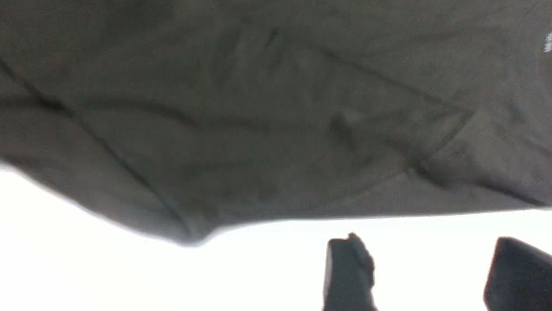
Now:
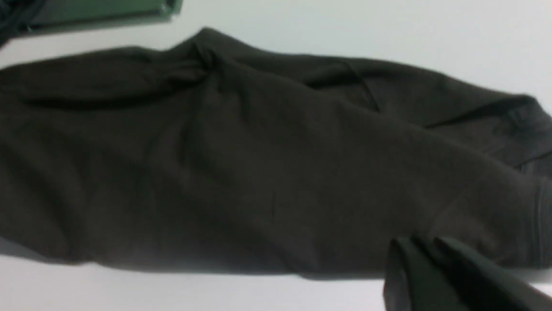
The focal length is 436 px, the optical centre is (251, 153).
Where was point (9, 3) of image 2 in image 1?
out of view
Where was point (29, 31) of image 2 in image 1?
out of view
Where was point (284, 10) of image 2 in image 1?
out of view
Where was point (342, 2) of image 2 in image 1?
out of view
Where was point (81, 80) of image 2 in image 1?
out of view
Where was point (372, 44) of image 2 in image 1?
out of view
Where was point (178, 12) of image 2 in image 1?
out of view
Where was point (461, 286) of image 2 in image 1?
on the gripper
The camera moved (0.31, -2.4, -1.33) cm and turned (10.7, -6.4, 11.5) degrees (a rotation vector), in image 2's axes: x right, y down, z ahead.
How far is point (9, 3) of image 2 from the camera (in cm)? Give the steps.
Match in image 1: out of view, so can't triangulate
Estimated depth ≈ 55.2 cm
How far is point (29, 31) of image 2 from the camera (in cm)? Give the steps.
Match in image 1: out of view, so can't triangulate
Estimated depth ≈ 55.1 cm
